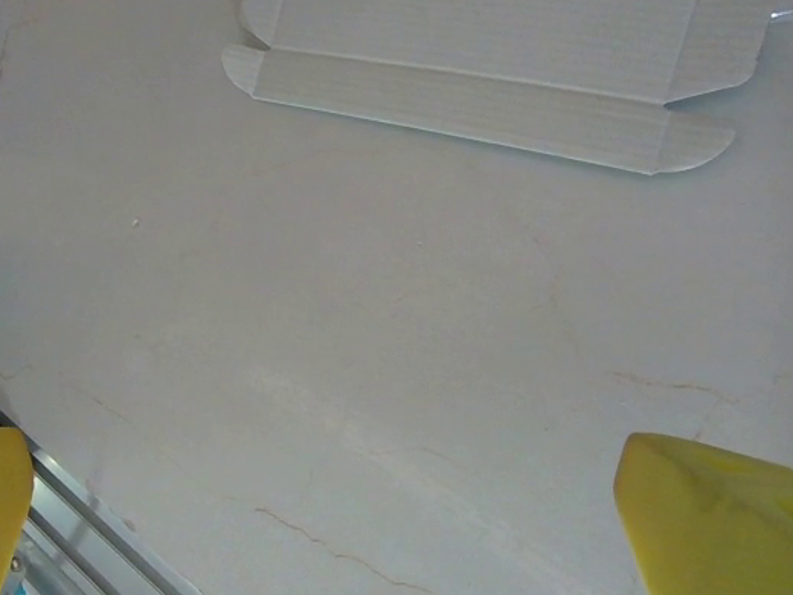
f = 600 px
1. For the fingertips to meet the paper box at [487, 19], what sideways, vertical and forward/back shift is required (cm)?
right 7 cm / up 4 cm / forward 22 cm
